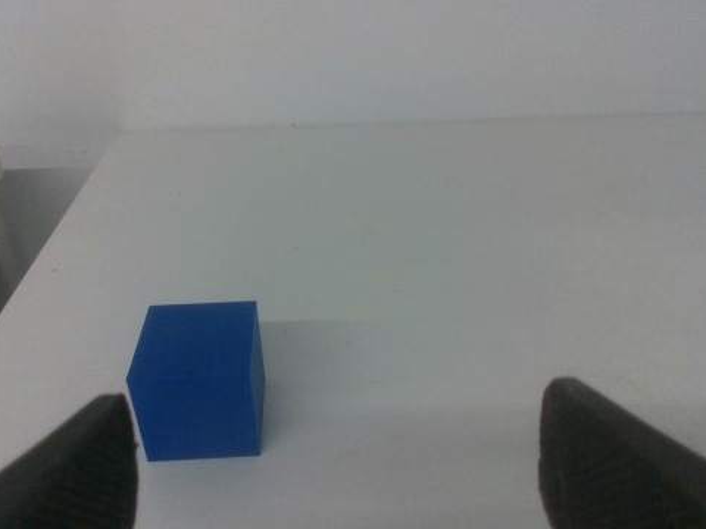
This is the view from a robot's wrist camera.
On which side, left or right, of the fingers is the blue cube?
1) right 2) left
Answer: 2
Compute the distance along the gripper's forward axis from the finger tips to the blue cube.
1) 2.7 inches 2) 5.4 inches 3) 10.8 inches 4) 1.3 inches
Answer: 2
